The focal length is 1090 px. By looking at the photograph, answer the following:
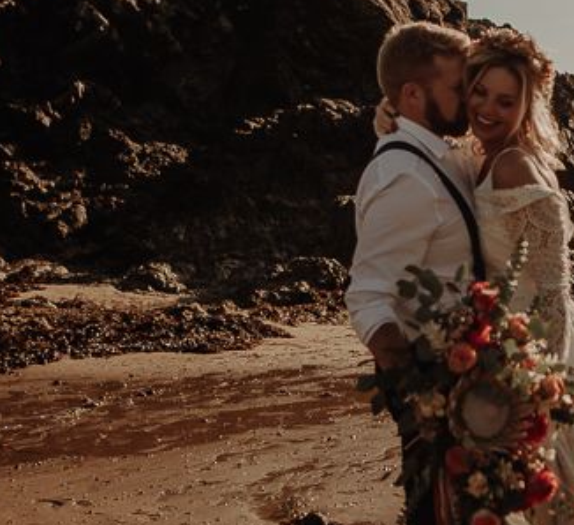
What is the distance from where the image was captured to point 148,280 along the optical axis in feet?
70.7

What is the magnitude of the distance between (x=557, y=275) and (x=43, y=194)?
2398 centimetres

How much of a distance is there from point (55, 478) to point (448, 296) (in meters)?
4.87

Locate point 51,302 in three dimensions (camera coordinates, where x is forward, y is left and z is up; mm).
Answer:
(18836, 3955, -673)

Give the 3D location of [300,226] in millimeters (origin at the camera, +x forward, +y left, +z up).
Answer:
(25189, -315, 828)

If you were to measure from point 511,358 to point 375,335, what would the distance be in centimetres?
46

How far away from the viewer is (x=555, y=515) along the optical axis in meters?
3.63

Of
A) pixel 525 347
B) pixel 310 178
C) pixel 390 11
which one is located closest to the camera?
pixel 525 347

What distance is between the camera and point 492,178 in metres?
3.53

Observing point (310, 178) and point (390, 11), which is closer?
point (310, 178)

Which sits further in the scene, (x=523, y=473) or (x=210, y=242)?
(x=210, y=242)

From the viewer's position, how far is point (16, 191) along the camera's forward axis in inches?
1032

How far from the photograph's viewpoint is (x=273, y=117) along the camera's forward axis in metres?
28.2

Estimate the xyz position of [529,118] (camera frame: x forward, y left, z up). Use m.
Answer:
(3.64, -0.82, 0.48)

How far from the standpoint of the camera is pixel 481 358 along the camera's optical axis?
3.19m

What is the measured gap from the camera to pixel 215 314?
17283mm

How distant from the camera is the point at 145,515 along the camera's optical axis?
6.62m

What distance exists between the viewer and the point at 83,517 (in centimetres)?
666

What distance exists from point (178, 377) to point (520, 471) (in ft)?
30.9

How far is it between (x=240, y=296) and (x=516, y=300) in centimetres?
1625

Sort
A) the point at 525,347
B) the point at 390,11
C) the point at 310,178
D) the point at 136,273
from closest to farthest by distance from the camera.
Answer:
1. the point at 525,347
2. the point at 136,273
3. the point at 310,178
4. the point at 390,11

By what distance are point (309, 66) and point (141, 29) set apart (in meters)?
4.82
